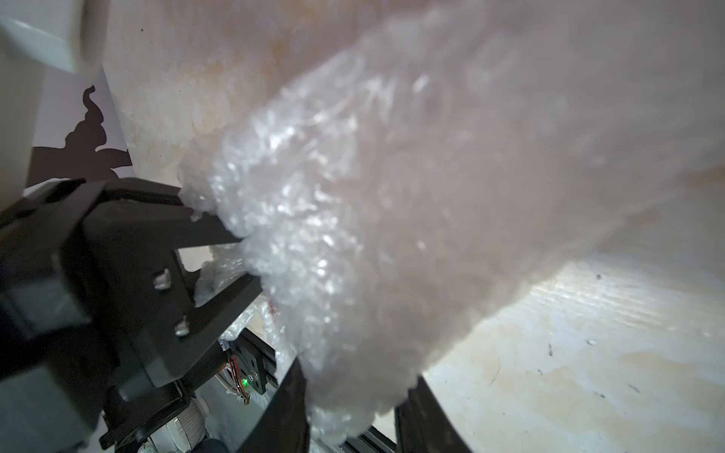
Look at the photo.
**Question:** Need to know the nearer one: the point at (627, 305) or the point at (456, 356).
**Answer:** point at (627, 305)

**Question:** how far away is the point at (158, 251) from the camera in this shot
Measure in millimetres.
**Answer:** 95

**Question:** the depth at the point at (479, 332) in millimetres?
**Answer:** 146

